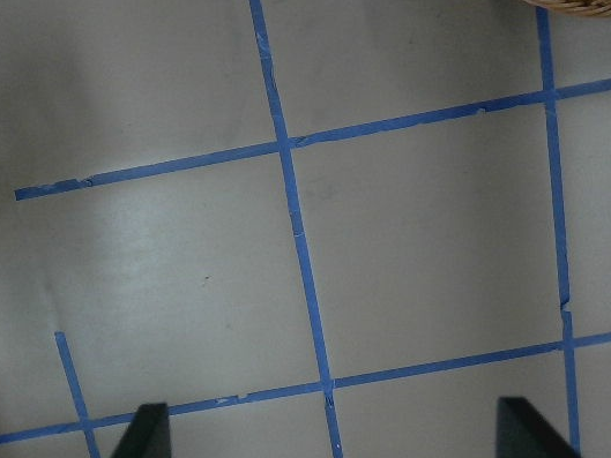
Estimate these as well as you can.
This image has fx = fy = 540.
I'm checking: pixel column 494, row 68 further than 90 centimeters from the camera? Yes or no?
no
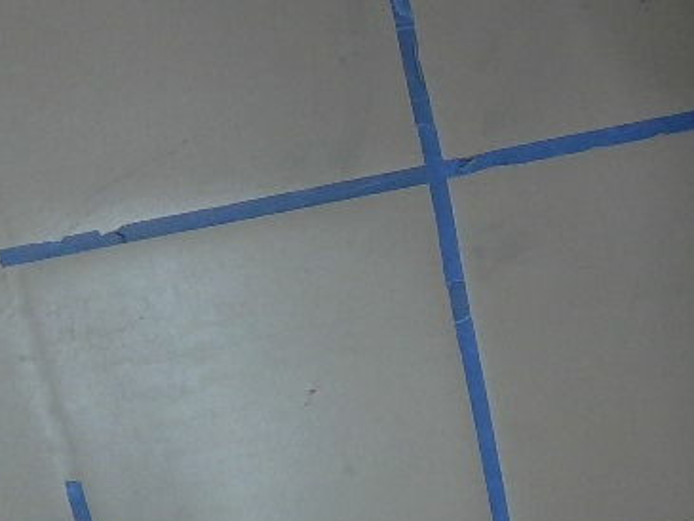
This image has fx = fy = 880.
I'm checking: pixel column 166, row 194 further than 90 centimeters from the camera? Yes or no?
no
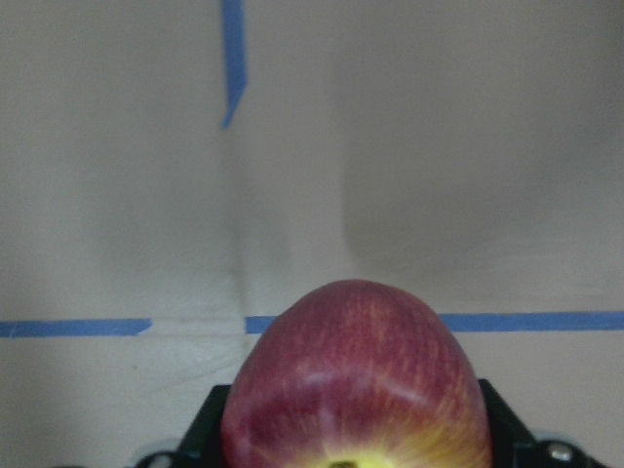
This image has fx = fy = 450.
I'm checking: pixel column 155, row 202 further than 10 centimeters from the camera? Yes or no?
yes
